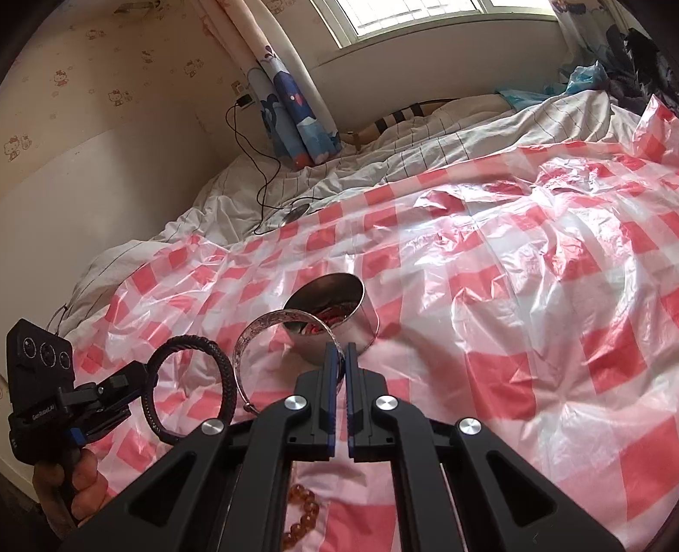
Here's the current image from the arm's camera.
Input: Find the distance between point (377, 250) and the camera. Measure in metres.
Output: roughly 0.387 metres
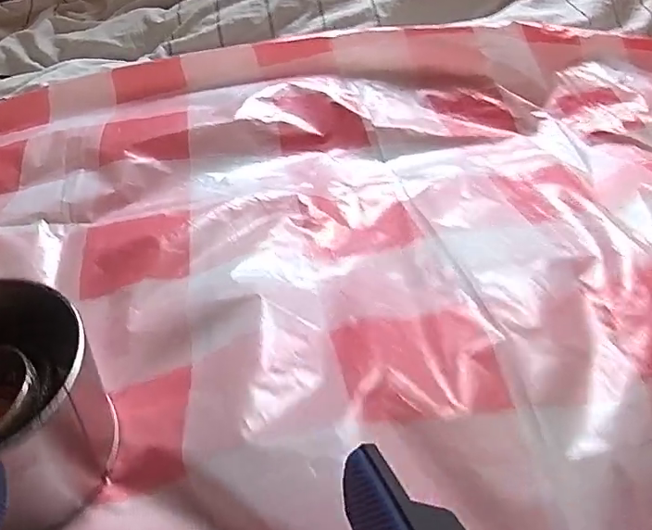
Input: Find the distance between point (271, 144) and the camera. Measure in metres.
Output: roughly 0.353 metres
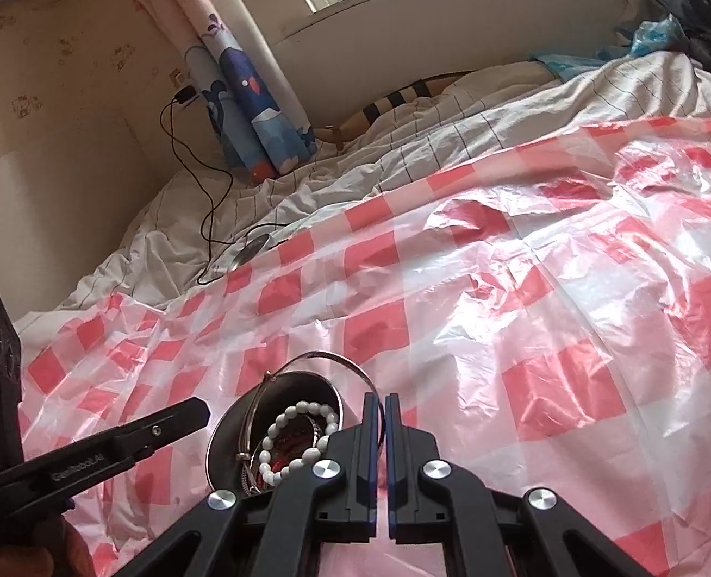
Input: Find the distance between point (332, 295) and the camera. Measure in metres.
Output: roughly 0.328 metres
